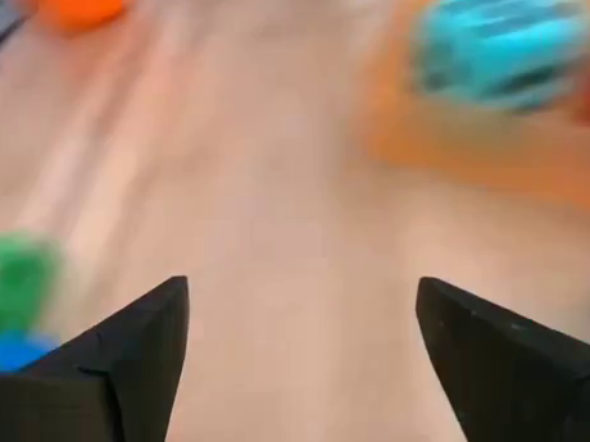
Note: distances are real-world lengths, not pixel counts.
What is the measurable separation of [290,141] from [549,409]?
0.28 m

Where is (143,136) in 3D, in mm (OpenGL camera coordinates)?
(-127, 71, -341)

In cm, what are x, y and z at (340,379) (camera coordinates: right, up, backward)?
(2.3, -8.1, -21.4)

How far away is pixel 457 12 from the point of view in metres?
0.27

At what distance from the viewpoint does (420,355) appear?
0.22m

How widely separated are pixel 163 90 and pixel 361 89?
17.9 centimetres

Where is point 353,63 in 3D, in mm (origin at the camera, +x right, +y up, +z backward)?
(53, 144, -385)

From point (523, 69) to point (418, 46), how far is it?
0.224ft

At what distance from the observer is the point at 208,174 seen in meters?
0.31

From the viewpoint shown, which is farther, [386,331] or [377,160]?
[377,160]

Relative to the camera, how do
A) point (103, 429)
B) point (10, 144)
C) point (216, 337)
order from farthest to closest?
point (10, 144) > point (216, 337) > point (103, 429)

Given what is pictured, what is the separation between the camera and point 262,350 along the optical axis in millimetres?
225

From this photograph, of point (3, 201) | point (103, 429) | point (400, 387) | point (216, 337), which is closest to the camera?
point (103, 429)

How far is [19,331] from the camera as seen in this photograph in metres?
0.23

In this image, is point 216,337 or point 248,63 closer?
point 216,337

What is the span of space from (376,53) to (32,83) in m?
0.34

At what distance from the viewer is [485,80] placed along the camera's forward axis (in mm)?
259

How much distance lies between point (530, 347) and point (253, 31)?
42.9cm

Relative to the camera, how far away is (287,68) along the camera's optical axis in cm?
38.6

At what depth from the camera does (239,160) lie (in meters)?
0.32

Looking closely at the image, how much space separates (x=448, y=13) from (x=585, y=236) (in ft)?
0.53

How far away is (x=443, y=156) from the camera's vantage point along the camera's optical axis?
0.919ft
